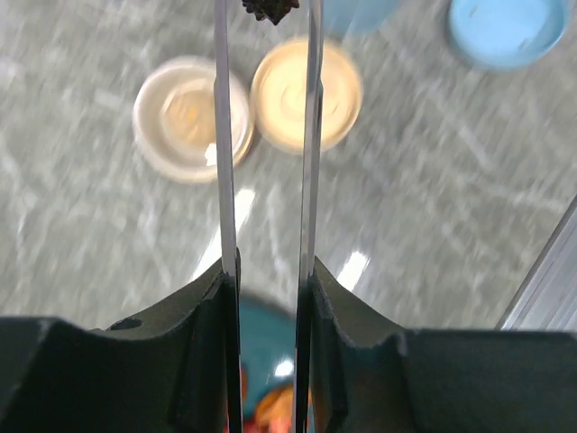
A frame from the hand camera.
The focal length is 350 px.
Input: Determine the additional camera distance of point (325, 103) over point (105, 360). Report lengths in millimetres. Answer in JSON.
Output: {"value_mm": 343}
Input: Determine the additional camera distance of point (70, 317) over point (180, 81). Report lengths in millimetres. Answer in JSON.
Output: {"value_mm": 64}
Input: What's the range from the camera to point (242, 115)? Report lengths in millimetres. Answer in JSON.
Output: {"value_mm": 363}
